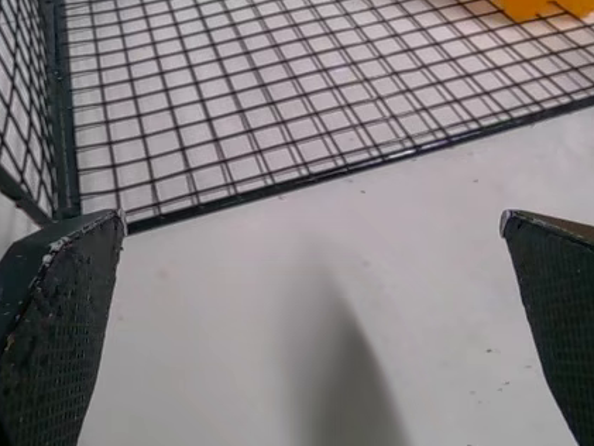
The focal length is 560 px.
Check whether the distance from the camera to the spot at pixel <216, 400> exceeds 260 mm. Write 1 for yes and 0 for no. 0
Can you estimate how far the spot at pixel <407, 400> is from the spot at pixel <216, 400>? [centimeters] 4.5 cm
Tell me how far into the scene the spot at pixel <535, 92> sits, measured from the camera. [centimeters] 20.6 cm
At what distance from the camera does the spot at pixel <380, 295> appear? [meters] 0.153 m
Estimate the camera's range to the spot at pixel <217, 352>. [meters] 0.144 m
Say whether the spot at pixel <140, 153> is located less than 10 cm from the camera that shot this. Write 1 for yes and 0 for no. 0
